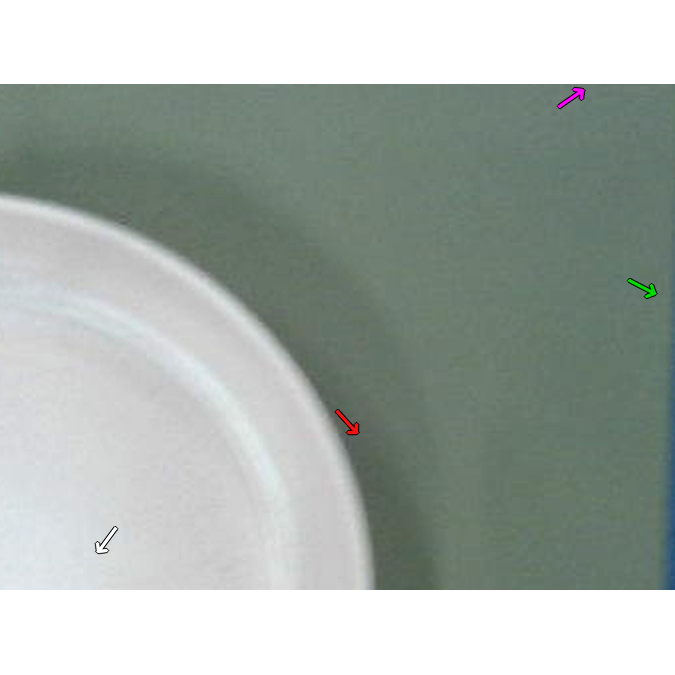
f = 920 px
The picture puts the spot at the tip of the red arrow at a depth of 0.27m.
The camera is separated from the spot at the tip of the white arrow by 0.27m.
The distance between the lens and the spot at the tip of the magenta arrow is 0.28m.
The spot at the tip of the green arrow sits 0.28m from the camera.
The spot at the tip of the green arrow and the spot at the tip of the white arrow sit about 0.18m from each other.
